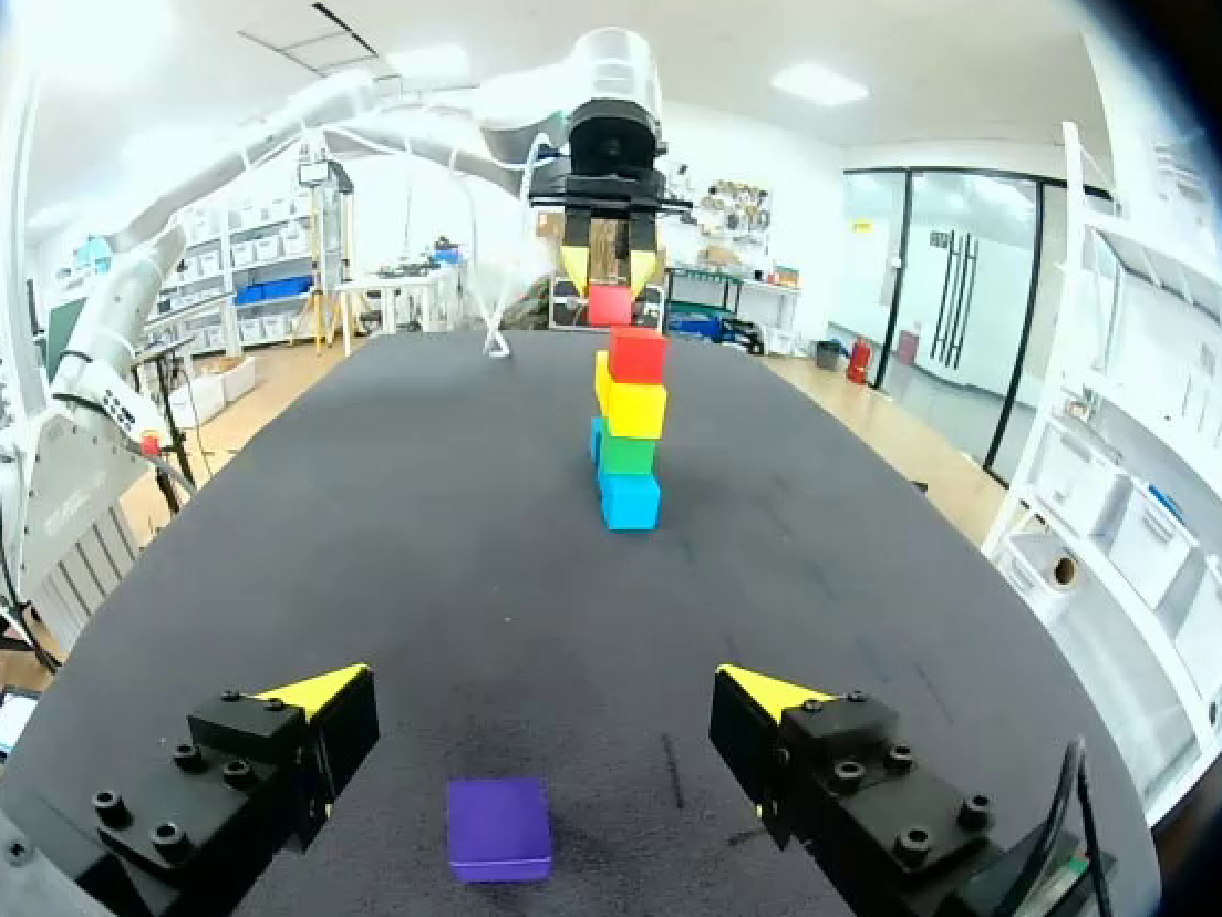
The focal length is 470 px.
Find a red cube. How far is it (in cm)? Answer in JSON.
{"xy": [638, 348], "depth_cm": 26.3}
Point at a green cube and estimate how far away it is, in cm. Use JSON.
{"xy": [623, 457], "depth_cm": 28.9}
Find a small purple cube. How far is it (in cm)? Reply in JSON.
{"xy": [499, 833], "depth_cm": 11.1}
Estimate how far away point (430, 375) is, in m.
0.56
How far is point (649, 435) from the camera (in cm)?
27.7
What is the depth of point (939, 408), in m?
3.06
